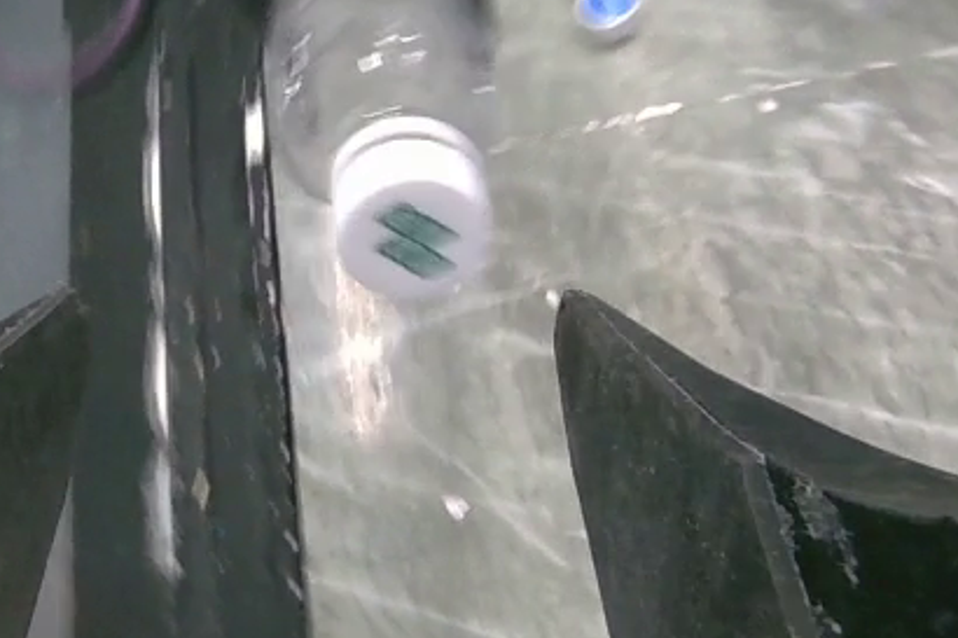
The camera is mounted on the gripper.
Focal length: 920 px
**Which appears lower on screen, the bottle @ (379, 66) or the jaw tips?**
The jaw tips are lower in the picture.

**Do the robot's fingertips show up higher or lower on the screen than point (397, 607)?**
The robot's fingertips are higher in the photo.

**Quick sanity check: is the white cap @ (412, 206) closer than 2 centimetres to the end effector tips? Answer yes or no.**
no

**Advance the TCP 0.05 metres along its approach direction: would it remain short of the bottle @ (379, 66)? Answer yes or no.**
yes

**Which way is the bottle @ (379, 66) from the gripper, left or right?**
Right, I think.

